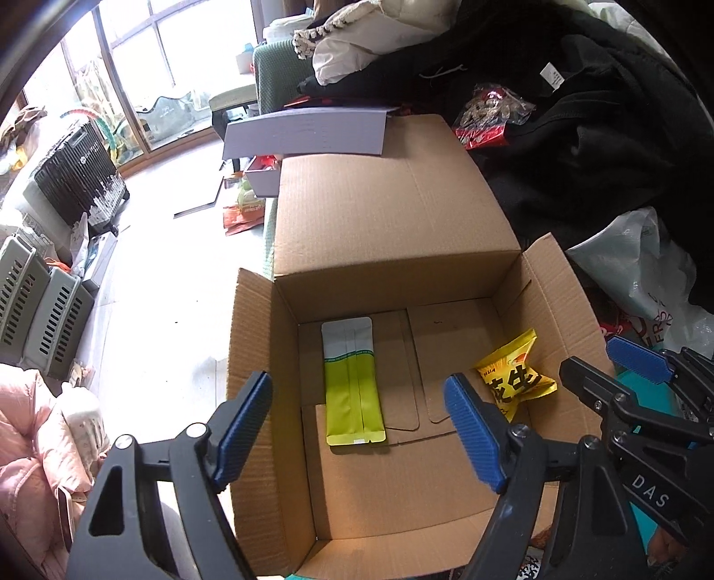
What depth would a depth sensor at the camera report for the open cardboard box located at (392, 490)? Around 20.4 cm
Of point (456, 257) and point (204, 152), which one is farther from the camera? Point (204, 152)
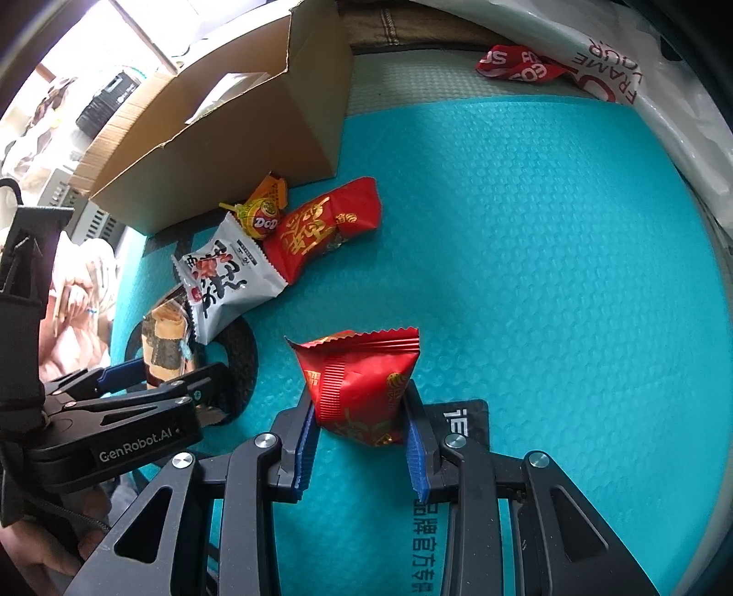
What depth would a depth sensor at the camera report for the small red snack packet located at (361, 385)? Around 8.8 cm
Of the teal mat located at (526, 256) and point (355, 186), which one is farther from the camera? Point (355, 186)
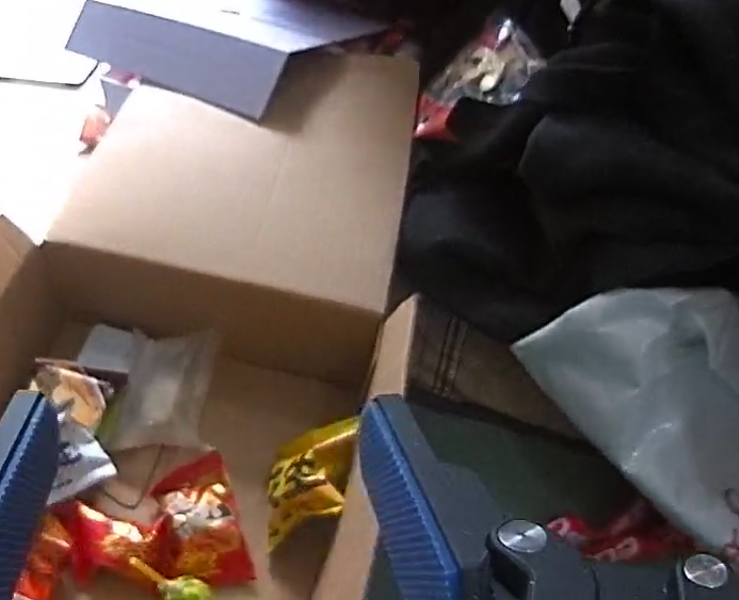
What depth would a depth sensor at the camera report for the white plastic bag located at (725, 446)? Around 36.2 cm
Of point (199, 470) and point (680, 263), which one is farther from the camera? Point (199, 470)
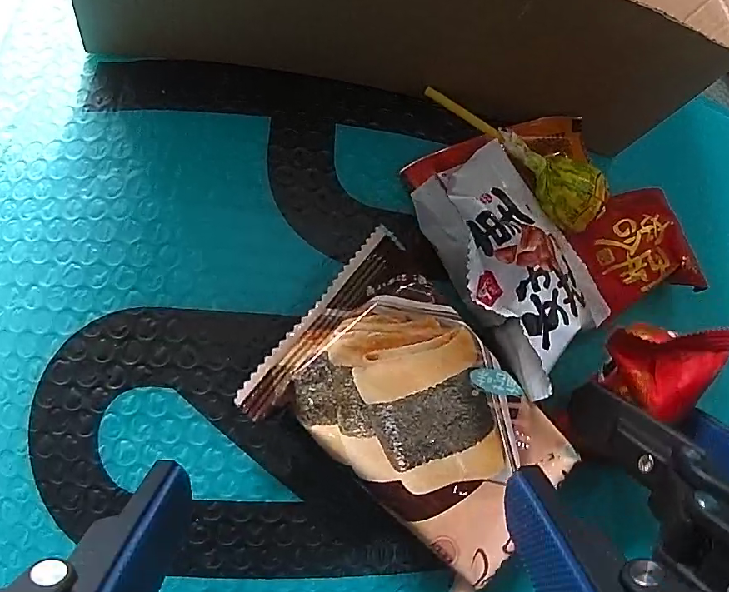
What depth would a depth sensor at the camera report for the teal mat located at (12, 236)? Around 14.0 cm
